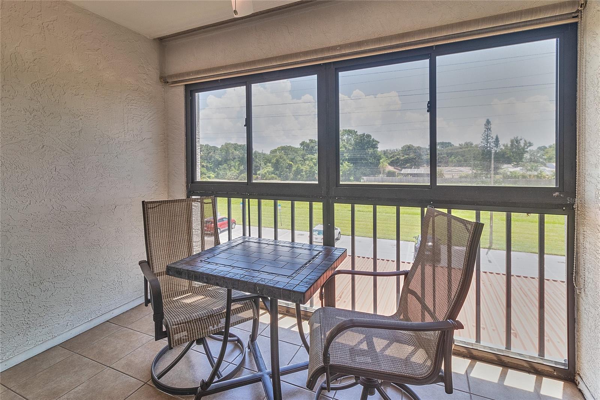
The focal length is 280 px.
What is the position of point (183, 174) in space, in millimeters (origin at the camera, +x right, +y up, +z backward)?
(-1238, 268, -2943)

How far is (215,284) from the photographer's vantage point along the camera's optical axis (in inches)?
57.9

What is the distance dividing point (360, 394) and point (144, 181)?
8.54ft

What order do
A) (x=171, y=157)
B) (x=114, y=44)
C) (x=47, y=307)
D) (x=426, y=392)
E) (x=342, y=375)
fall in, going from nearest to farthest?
(x=342, y=375) → (x=426, y=392) → (x=47, y=307) → (x=114, y=44) → (x=171, y=157)

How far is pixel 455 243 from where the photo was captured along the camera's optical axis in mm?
1264

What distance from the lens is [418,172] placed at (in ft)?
6.72

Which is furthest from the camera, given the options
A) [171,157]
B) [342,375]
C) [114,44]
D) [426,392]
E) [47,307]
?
[171,157]

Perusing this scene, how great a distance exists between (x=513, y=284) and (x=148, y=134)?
3.37 m

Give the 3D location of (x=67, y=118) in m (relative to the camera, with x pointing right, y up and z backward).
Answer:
(-1.82, 0.64, -2.17)

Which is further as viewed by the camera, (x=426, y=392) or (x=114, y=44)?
(x=114, y=44)

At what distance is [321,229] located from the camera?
2416mm

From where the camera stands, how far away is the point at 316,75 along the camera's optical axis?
233 centimetres

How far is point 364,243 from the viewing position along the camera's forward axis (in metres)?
2.34

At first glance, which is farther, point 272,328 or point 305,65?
point 305,65

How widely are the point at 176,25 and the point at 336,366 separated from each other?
289 cm

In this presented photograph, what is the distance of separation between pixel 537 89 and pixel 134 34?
10.8 feet

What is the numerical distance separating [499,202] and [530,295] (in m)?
0.67

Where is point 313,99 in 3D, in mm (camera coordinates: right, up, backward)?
(117, 855, -2369)

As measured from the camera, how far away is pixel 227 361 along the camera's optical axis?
75.9 inches

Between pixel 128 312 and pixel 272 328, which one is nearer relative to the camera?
pixel 272 328

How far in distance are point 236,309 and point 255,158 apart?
142cm

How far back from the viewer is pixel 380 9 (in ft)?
6.66

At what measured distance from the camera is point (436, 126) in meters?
1.98
